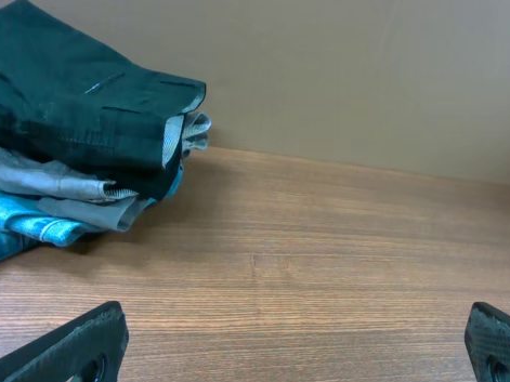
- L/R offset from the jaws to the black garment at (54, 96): left by 20.1 cm
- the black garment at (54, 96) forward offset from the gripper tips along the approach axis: 22.3 cm
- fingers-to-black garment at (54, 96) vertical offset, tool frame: up by 1.9 cm
